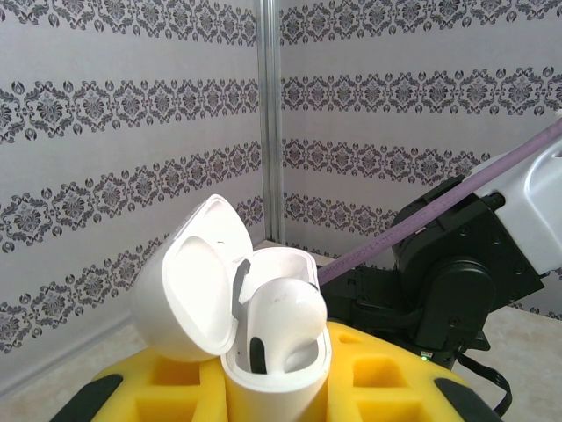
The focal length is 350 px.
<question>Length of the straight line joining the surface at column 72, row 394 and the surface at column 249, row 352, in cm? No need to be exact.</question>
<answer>roughly 49 centimetres</answer>
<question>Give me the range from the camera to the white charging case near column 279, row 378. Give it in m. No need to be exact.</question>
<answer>Somewhere near 0.06 metres.</answer>
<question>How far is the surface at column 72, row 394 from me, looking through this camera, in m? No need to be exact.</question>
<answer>Looks like 0.43 metres.</answer>
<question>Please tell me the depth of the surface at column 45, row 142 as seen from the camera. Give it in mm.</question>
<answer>It's roughly 451 millimetres from the lens.</answer>
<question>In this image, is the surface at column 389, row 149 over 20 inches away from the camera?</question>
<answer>yes</answer>
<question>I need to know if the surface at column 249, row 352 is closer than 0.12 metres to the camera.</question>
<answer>yes</answer>
